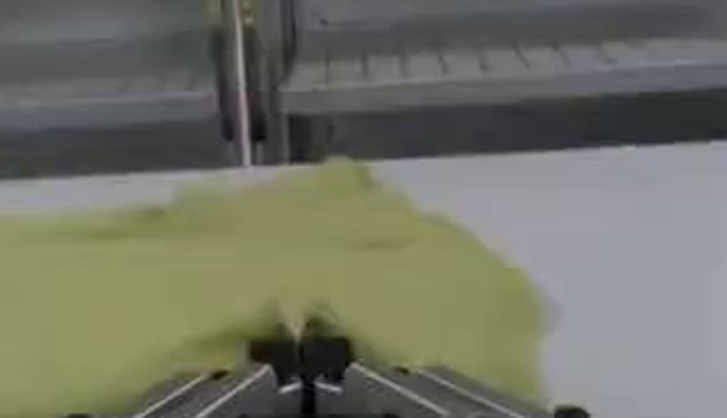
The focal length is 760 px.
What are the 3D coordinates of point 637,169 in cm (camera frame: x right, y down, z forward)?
(20.9, -3.1, 60.5)

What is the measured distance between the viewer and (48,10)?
138.6 centimetres

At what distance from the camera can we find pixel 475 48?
3.981 feet

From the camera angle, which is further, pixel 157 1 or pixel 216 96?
pixel 157 1

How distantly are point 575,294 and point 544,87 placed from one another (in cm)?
69.0

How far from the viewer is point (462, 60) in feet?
3.830

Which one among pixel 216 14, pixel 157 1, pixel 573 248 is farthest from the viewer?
pixel 157 1

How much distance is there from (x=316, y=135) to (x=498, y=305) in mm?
1076

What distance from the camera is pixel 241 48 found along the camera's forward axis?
0.951 meters

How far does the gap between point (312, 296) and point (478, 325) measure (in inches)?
3.85

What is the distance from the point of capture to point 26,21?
139.2 cm

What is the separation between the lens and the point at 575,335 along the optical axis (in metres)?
0.408

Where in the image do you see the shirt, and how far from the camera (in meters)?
[48, 339], 0.411 meters

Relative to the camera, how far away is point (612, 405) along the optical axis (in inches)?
14.13

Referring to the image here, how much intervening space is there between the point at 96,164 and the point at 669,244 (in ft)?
3.993

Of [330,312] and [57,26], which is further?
[57,26]

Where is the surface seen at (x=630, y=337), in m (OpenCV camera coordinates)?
(0.136, 0.066, 0.405)

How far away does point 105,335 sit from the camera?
0.415 meters
